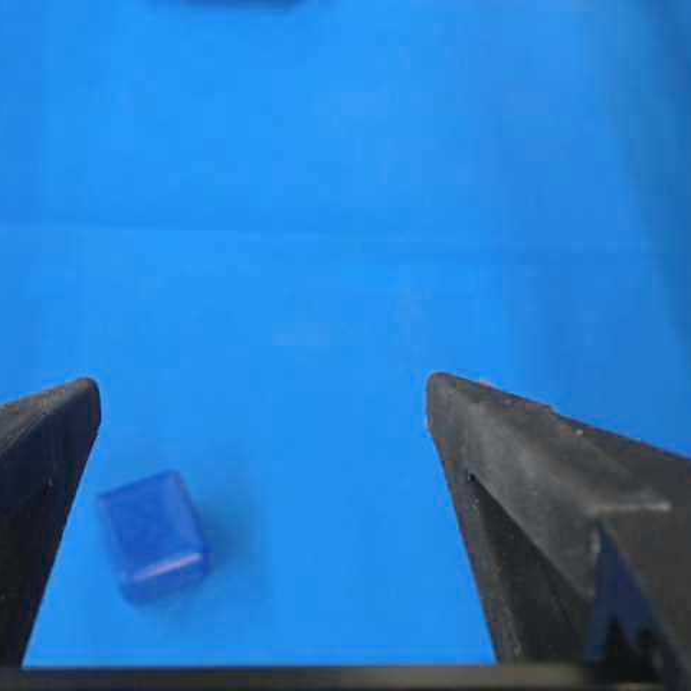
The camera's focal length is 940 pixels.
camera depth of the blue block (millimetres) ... 374
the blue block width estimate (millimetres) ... 37
